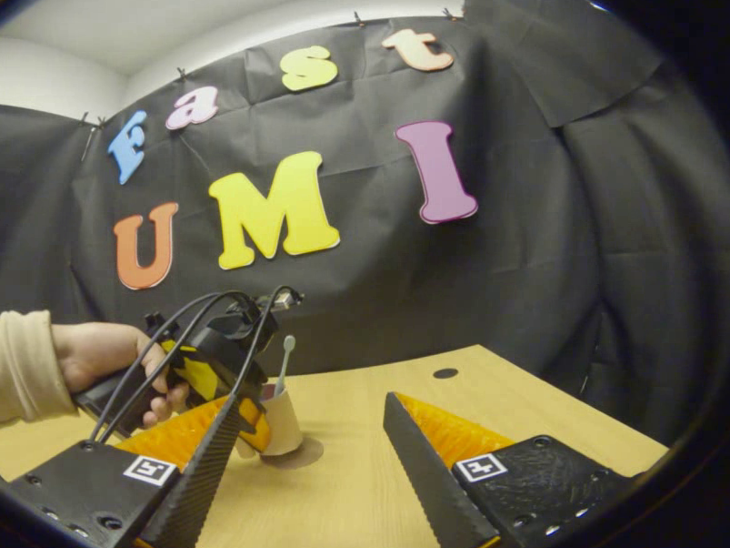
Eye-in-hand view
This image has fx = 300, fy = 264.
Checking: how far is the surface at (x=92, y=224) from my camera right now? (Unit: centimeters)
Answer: It's roughly 74.8 centimeters from the lens.
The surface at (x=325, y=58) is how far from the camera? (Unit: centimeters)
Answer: About 75.6 centimeters from the camera.
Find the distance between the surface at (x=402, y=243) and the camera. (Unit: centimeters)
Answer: The camera is 67.0 centimeters from the surface at (x=402, y=243).
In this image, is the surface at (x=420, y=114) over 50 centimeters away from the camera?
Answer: yes
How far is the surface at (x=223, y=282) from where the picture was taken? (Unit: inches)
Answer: Roughly 27.7 inches.
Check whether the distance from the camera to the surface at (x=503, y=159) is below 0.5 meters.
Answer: no
